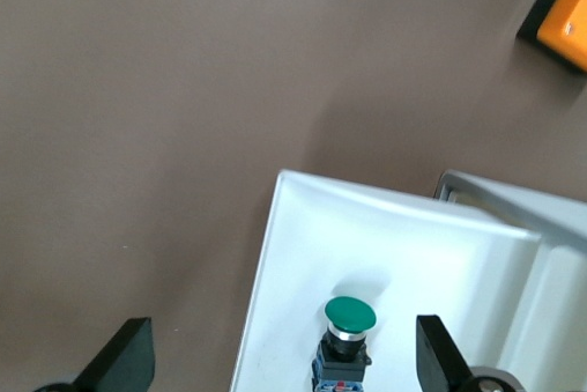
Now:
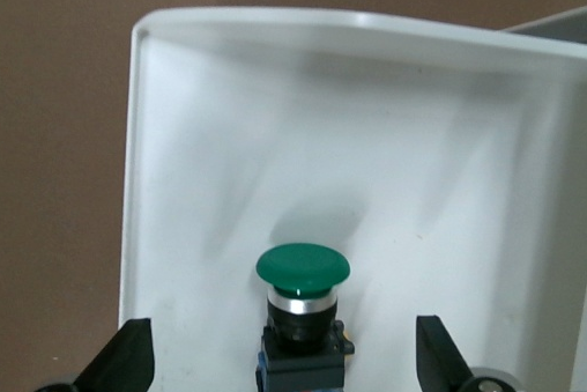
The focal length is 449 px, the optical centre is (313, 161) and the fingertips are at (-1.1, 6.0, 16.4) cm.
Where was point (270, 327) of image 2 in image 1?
[327, 342]
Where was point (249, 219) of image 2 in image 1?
[322, 279]
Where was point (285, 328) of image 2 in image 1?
[336, 346]
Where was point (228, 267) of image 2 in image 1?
[306, 303]
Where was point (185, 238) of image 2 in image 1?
[285, 285]
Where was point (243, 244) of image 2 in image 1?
[316, 293]
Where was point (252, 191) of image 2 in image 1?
[326, 265]
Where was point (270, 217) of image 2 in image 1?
[334, 280]
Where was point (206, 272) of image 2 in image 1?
[293, 304]
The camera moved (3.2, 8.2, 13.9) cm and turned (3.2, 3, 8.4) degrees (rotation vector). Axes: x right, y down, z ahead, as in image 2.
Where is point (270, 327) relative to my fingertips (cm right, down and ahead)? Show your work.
Same point in image 1: (327, 342)
Lens distortion: small
Without the rotation = (327, 342) rotated by (-3.2, -3, -8.4) degrees = (332, 369)
Shift in x = 332 - 270 = 62 px
Pixels from centre = 332 - 313 = 19 px
Depth = (focal length · move right - pixels from centre · move ahead) / shift = (449 · 3.2 - 19 · 13.9) / 62 = (1436.8 - 264.1) / 62 = 1172.7 / 62 = 18.9 cm
Right of the camera = (x - centre x) · depth / focal length = (270 - 313) · 18.9 / 449 = -1.8 cm
Down from the camera = (y - centre y) · depth / focal length = (327 - 161) · 18.9 / 449 = 7.0 cm
Offset = (right, down, depth) - fingertips = (-1.8, 7.0, 18.9) - (-1.1, 6.0, 16.4) = (-0.7, 1.0, 2.5) cm
If I closed now, would that point be between the fingertips? no
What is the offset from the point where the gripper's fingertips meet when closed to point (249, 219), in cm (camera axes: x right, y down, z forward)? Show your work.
Same point in image 1: (322, 279)
Lens distortion: small
Without the rotation = (322, 279) rotated by (-3.2, -3, -8.4) degrees = (318, 305)
Shift in y = 305 - 219 = 86 px
Pixels from centre = 305 - 161 = 144 px
Depth = (focal length · move down - pixels from centre · move ahead) / shift = (449 · 8.2 - 144 · 13.9) / 86 = (3681.8 - 2001.6) / 86 = 1680.2 / 86 = 19.5 cm
Right of the camera = (x - centre x) · depth / focal length = (249 - 313) · 19.5 / 449 = -2.8 cm
Down from the camera = (y - centre y) · depth / focal length = (219 - 161) · 19.5 / 449 = 2.5 cm
Offset = (right, down, depth) - fingertips = (-2.8, 2.5, 19.5) - (-1.1, 6.0, 16.4) = (-1.7, -3.5, 3.1) cm
If I closed now, would that point be between the fingertips? no
